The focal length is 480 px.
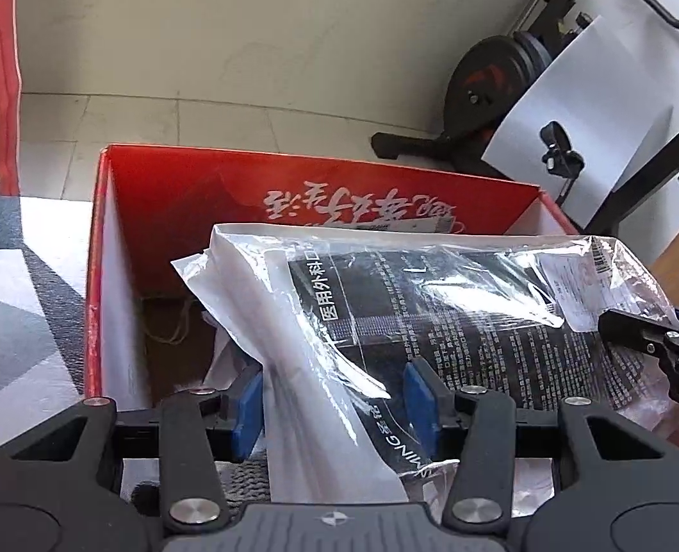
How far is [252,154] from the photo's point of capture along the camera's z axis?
0.25 meters

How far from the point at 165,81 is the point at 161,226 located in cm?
136.5

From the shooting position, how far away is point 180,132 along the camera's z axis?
134.6cm

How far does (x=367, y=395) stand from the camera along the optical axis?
155 millimetres

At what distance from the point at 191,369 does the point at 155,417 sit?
199 millimetres

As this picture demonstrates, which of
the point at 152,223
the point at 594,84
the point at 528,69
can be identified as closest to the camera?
the point at 152,223

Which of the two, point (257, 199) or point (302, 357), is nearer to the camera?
point (302, 357)

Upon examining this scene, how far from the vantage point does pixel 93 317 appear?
0.506 feet

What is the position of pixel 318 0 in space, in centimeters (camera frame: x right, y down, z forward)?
(-6.4, -85.9, 132.0)

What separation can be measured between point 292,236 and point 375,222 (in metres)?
0.13

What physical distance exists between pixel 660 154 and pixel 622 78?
0.32 metres

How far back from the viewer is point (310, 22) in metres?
1.37

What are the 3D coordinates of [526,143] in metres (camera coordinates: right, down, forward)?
(0.458, -0.318, 1.072)

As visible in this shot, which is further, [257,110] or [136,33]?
[257,110]

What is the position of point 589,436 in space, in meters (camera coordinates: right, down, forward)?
(0.047, 0.030, 0.077)

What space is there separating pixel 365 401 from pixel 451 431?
57mm

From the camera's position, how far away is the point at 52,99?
4.124 ft

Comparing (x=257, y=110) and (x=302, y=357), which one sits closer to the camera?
(x=302, y=357)

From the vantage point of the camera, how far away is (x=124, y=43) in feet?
4.08

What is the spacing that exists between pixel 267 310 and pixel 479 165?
138.8cm

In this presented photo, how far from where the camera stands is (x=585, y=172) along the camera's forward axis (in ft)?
3.42

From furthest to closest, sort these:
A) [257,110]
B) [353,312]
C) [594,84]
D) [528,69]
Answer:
1. [257,110]
2. [528,69]
3. [594,84]
4. [353,312]

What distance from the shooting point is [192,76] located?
1407 mm
